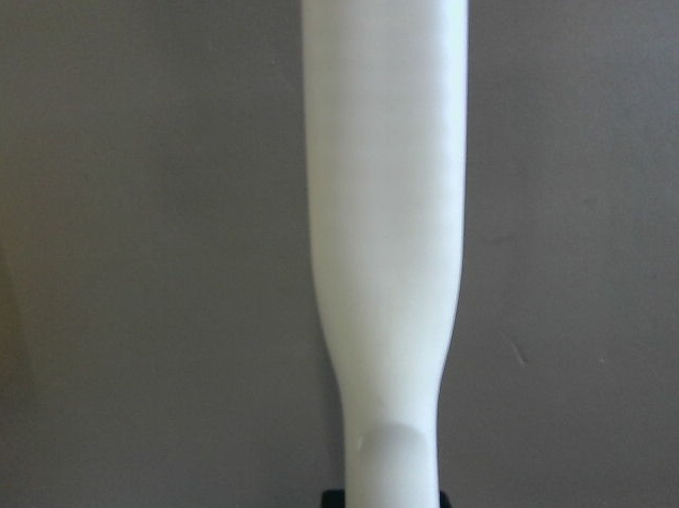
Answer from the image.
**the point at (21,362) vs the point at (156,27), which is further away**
the point at (21,362)

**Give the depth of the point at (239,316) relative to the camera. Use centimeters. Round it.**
29 centimetres

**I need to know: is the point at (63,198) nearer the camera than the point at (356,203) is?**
no

